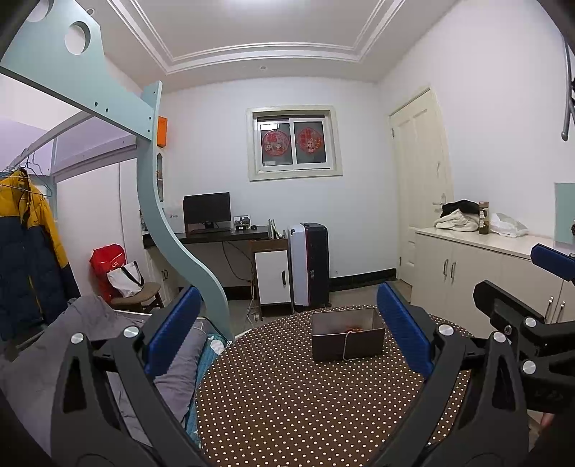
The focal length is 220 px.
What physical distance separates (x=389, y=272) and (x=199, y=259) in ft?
7.188

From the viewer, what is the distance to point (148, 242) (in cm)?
176.2

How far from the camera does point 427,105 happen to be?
4.953 feet

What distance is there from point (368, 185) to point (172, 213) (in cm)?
217.2

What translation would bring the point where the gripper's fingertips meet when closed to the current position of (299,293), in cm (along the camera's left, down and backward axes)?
(-9.5, 58.6, -173.2)

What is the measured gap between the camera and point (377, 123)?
2320mm

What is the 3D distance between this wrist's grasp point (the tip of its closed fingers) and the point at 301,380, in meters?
0.303

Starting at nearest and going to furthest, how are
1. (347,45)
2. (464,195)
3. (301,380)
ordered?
(301,380)
(464,195)
(347,45)

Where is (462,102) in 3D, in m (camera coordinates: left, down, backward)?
(-1.284, -0.887, -1.083)

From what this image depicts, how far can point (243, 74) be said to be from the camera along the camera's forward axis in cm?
207.9

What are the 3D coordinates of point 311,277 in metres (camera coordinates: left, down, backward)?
(-0.192, 0.477, -1.859)

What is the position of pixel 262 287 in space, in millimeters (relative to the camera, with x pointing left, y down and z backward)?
(216, 530, -1751)

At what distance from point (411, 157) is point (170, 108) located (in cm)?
274.9

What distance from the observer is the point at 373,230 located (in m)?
2.396

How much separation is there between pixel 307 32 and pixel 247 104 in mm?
1049

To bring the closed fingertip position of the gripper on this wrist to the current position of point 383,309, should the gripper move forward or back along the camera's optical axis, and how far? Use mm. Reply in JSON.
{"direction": "back", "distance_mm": 31}

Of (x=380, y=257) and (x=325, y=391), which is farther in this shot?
(x=380, y=257)

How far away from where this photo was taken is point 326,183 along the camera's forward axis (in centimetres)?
233.6

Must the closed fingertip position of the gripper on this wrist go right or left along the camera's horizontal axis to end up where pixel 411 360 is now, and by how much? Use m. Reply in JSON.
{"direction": "right", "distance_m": 0.050}

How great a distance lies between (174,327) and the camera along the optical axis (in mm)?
82

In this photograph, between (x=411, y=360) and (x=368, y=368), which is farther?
(x=368, y=368)

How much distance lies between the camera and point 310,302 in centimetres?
188.2

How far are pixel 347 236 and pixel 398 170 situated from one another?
3.168 feet

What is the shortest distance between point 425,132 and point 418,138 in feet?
0.429

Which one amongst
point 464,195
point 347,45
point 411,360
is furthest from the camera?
point 347,45

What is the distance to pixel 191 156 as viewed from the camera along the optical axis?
7.177 ft

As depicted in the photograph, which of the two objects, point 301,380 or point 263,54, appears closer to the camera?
point 301,380
